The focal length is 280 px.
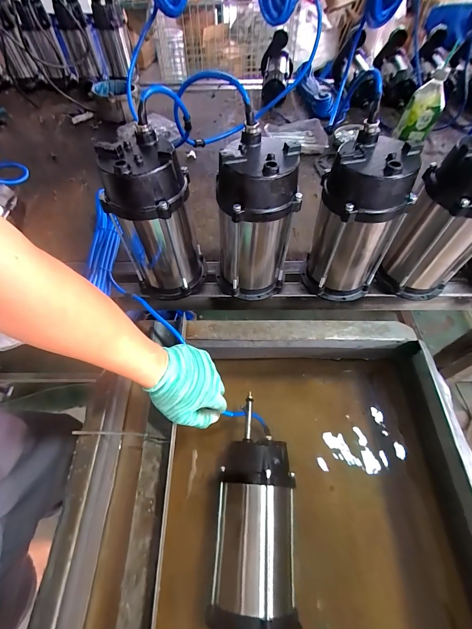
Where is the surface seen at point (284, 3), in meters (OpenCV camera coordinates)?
(0.079, -0.509, 0.458)

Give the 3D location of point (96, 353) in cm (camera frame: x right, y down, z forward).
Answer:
(-14.6, 4.1, 29.4)

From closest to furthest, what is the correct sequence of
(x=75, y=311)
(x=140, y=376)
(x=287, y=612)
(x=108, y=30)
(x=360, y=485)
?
(x=75, y=311) → (x=140, y=376) → (x=287, y=612) → (x=360, y=485) → (x=108, y=30)

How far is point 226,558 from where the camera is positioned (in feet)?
1.47

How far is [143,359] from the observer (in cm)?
35.5

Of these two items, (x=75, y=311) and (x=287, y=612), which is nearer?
(x=75, y=311)

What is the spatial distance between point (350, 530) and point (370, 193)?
1.807ft

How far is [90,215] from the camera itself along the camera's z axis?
0.74 metres

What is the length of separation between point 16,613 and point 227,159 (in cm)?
84.5

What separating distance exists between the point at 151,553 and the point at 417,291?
23.73 inches

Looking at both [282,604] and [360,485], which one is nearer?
[282,604]

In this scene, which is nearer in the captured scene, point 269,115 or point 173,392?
point 173,392

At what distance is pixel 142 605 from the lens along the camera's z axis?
1.090 ft

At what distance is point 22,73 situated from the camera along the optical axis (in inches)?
41.17

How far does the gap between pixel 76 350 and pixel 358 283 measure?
47.0 centimetres

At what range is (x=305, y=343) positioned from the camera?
0.53 m

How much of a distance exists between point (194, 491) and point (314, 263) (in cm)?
50.6

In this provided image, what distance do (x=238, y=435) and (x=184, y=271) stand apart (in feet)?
1.17

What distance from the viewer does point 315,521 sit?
51.4 centimetres

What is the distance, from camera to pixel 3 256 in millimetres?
201

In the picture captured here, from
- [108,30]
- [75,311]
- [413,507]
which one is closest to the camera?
[75,311]

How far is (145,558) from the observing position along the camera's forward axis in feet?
1.18

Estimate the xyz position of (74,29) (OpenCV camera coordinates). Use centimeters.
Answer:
(-51.5, -90.7, 89.2)
